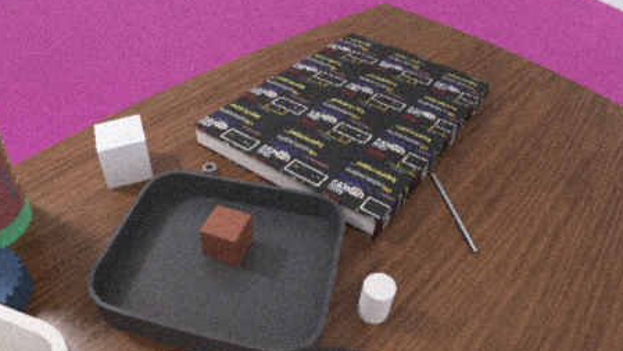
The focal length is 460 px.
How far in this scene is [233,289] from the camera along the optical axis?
261 mm

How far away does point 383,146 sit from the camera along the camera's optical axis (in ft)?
1.154

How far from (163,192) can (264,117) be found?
0.107m

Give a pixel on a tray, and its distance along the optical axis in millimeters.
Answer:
(215, 290), 260 millimeters

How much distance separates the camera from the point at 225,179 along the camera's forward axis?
0.306 m

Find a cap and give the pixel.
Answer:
(376, 297)

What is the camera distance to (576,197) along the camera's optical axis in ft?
1.135

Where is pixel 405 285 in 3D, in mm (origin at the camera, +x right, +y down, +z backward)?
(59, 67, -274)

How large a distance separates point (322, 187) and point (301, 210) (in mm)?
21

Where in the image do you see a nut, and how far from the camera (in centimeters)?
[210,168], 34.6 centimeters

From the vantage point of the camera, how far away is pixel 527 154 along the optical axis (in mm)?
387

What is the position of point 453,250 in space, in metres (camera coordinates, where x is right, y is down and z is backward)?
(0.096, 0.050, -0.297)

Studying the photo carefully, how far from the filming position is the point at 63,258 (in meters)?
0.270

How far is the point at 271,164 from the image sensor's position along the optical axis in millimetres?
328

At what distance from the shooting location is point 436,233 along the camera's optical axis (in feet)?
1.012

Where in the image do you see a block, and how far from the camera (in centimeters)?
[226, 235], 26.2 centimeters

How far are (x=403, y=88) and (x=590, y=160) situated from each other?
0.198 meters
